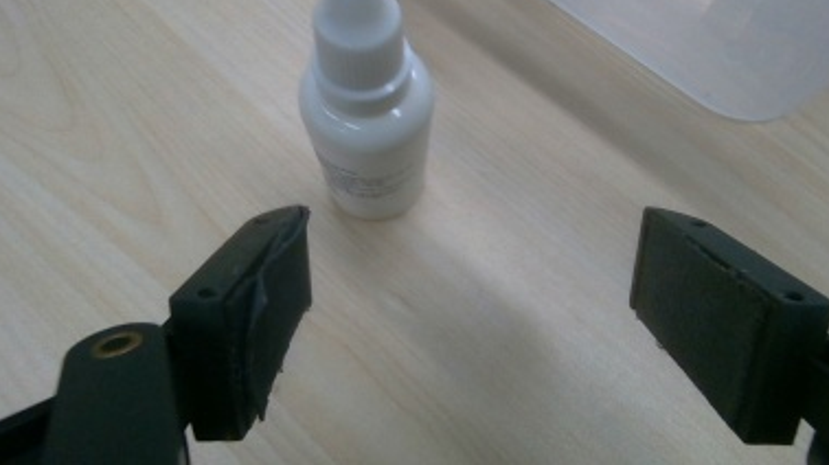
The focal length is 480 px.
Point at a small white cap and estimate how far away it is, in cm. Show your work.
Location: (360, 58)
Edges: (314, 27), (400, 27)
Span in pixels = 400 - 314 = 86 px
True span ≈ 1.5 cm
Distance from the camera = focal length · true span / span in pixels = 480 · 1.5 / 86 = 8.4 cm
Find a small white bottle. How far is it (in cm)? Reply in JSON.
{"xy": [367, 88], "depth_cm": 9.2}
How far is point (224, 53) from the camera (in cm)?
16.7
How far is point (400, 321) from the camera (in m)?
0.141
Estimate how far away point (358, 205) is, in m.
0.137
